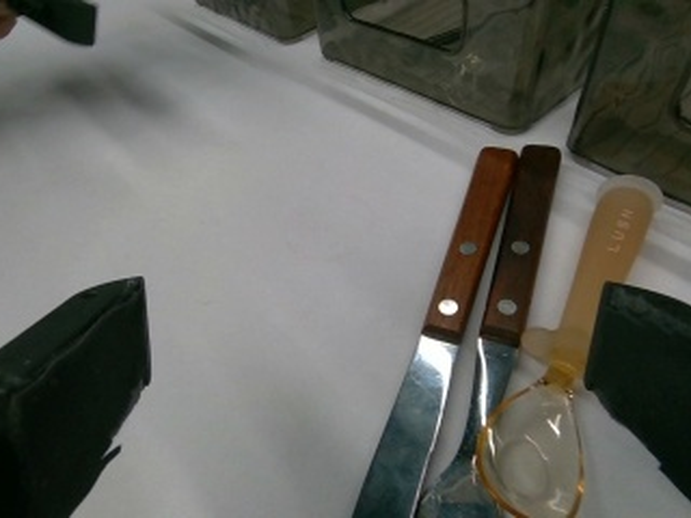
From the camera, how far is the plastic spoon at (x=562, y=378), in centimetres?
Answer:
~13.8 centimetres
Could you estimate how far point (x=85, y=219) is from the camera, in centimetres?
Answer:
~22.7 centimetres
Compute the norm of the vector from the plastic spoon at (x=562, y=378) to point (x=506, y=130). Give it in centimetres.
Answer:
~12.8 centimetres
Point (x=255, y=130) from point (x=249, y=357), distance, in centimetres?
Answer:
~14.2 centimetres
Camera-to-point (x=506, y=130) range, in centimetres?
Answer:
~22.3 centimetres
Depth of point (x=255, y=130) from the viewer, in centimetres?
Answer:
~25.7 centimetres
